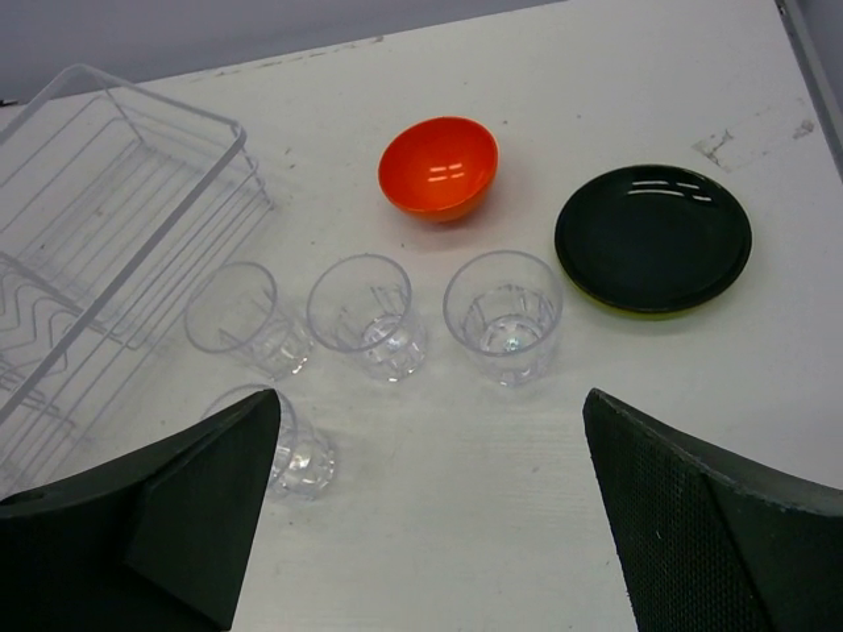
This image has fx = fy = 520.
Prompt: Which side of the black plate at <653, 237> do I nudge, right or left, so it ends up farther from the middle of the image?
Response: Left.

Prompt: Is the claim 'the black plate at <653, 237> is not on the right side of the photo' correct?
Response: No.

